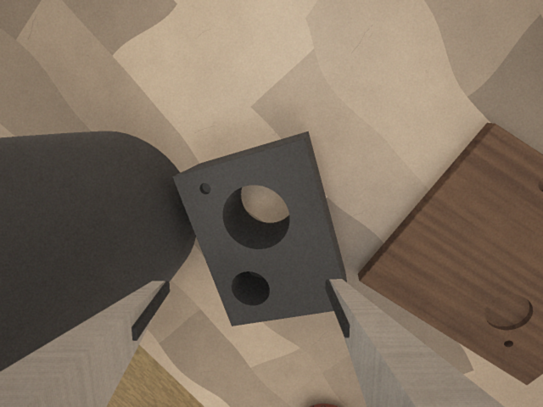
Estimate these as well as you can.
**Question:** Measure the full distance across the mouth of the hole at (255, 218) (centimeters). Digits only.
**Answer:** 4

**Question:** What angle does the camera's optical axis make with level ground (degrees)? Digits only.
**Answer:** 70

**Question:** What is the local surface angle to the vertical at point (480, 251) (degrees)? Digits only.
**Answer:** 90

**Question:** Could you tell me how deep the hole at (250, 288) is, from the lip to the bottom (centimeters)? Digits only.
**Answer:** 3

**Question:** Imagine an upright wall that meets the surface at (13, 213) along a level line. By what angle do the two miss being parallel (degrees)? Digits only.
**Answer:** 1

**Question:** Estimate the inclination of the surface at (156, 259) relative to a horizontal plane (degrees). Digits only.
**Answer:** 88

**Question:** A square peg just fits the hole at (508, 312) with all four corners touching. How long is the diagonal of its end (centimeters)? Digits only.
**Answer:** 3

